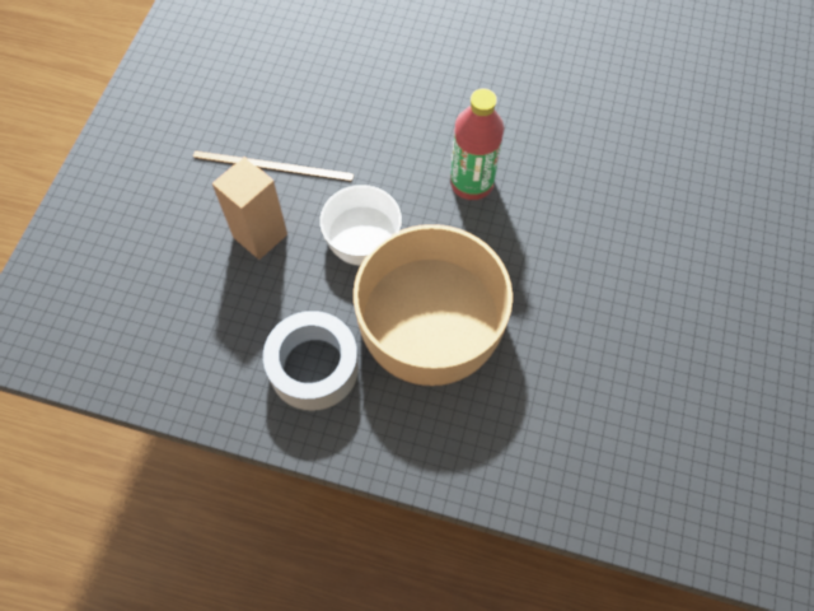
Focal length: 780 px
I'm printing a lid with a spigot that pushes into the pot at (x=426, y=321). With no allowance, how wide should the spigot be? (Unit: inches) 7.1
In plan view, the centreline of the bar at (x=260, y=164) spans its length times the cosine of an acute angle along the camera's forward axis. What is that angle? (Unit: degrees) 81
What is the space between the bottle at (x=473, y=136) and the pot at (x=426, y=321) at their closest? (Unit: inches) 3.8
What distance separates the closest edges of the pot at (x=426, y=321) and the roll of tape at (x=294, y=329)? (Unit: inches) 0.5
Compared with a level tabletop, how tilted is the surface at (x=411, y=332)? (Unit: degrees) 0
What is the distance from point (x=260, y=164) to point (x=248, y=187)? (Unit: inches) 6.8
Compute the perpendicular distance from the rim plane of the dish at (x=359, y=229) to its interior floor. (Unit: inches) 1.6
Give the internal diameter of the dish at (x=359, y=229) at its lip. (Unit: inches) 4.0
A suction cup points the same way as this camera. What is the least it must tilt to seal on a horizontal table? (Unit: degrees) 25
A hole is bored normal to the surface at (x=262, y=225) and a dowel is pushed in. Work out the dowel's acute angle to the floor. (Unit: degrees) 0
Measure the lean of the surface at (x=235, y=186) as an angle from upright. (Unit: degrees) 90
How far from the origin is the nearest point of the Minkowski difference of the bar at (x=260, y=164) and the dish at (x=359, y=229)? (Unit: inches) 1.8
